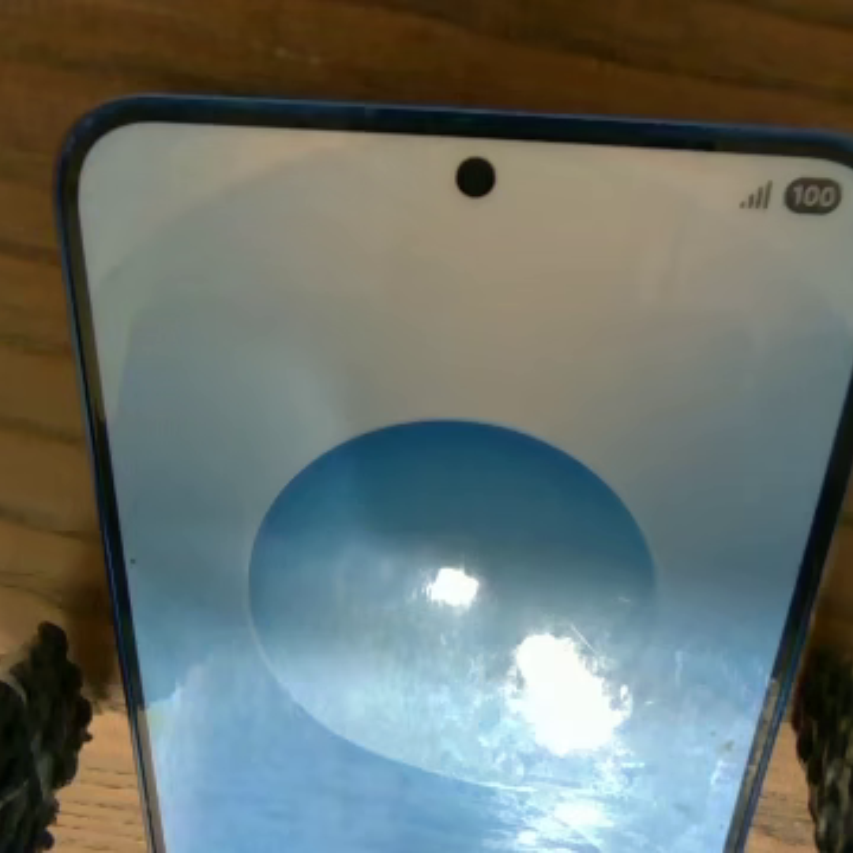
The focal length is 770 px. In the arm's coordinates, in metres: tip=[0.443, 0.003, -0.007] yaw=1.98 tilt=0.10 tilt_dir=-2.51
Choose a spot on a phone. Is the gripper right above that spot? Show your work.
Phone: pixel (479, 340)
Going straight down, the gripper lands at: (439, 699)
Gap right in the picture ≈ 0.003 m
Gap up in the picture ≈ 0.048 m
Picture right, in the arm's axes = (cos(yaw), sin(yaw)) = (cos(1.98), sin(1.98)) = (-0.398, 0.917)
Picture up, in the arm's axes = (-sin(yaw), cos(yaw)) = (-0.917, -0.398)
Move = gap right × picture right + gap up × picture up = 0.003 × (-0.398, 0.917) + 0.048 × (-0.917, -0.398) = (-0.045, -0.016) m
Target = tip + move = (0.443, 0.003) + (-0.045, -0.016) = (0.398, -0.013) m
Length of the move = √((-0.045)² + (-0.016)²) = 0.048 m
Lined up (within 0.02 m)? 0.048 ≥ 0.02, so no
